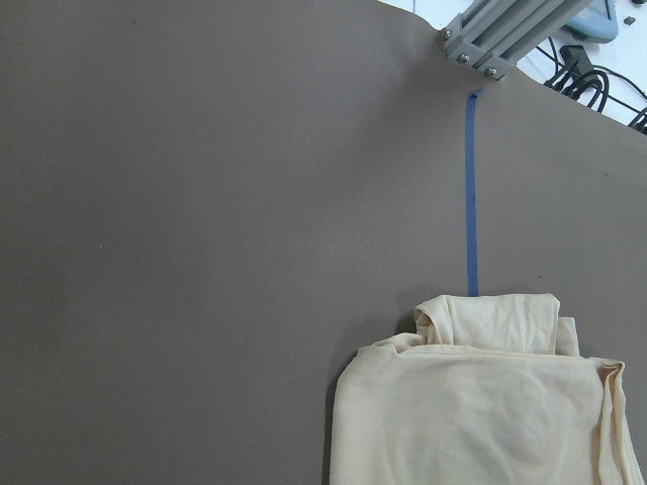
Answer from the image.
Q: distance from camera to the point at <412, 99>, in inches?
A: 15.5 in
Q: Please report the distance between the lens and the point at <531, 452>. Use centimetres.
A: 33.0 cm
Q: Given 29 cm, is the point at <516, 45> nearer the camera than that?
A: no
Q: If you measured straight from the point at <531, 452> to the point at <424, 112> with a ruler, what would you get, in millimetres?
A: 272 mm
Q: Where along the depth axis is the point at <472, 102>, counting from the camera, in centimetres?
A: 42.6 cm
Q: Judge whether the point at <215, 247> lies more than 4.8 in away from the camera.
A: yes
